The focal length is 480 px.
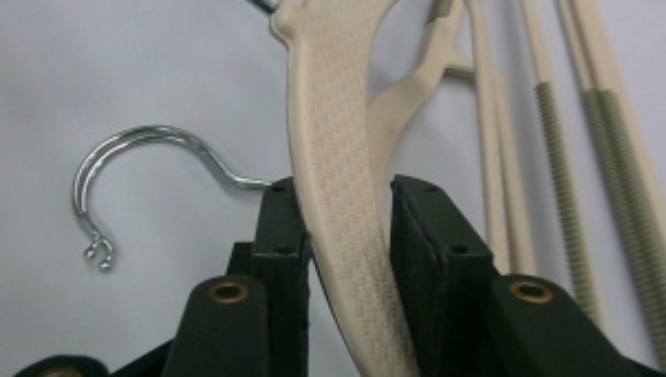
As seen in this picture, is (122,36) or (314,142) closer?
(314,142)

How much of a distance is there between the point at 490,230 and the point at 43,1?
198mm

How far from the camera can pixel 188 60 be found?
18.8 cm

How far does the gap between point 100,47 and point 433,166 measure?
5.42 inches

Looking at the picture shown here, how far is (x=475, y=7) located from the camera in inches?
9.40

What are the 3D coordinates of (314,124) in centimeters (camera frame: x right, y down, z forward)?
(-0.3, -1.1, 8.4)

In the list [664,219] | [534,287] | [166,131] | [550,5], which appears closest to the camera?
[534,287]

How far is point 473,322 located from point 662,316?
0.439ft

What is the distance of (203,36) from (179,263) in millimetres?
101

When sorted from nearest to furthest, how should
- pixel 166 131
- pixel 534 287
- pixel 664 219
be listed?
1. pixel 534 287
2. pixel 166 131
3. pixel 664 219

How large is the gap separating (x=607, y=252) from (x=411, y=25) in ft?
0.418

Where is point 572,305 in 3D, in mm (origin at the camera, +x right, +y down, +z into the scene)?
(32, 15, 65)

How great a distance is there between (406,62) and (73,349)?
16.7 cm

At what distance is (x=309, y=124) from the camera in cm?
8.4

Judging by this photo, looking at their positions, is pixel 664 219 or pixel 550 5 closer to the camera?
pixel 664 219

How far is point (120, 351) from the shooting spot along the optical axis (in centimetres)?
12.9

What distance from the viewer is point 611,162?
202 mm

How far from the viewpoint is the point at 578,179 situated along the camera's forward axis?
197 millimetres

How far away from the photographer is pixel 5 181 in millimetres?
147

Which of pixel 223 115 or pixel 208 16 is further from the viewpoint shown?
pixel 208 16

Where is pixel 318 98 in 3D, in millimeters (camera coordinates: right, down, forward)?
(-3, -16, 86)

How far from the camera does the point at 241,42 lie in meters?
0.199

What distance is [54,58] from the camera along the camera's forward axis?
0.576 ft
